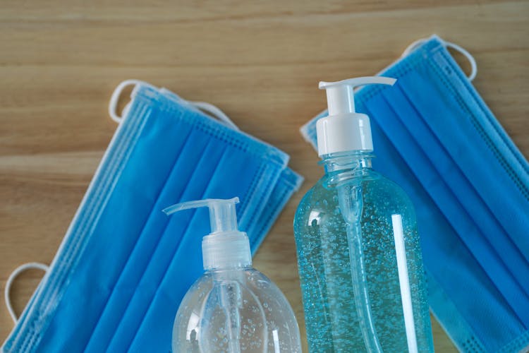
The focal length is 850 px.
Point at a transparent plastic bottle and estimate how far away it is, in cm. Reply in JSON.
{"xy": [360, 247], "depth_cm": 45.1}
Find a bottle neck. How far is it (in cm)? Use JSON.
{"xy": [346, 161], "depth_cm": 45.6}
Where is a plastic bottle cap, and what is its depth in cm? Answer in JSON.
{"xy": [221, 234], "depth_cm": 45.0}
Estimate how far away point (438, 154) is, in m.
0.495
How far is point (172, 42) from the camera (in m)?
0.508
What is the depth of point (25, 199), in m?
0.501
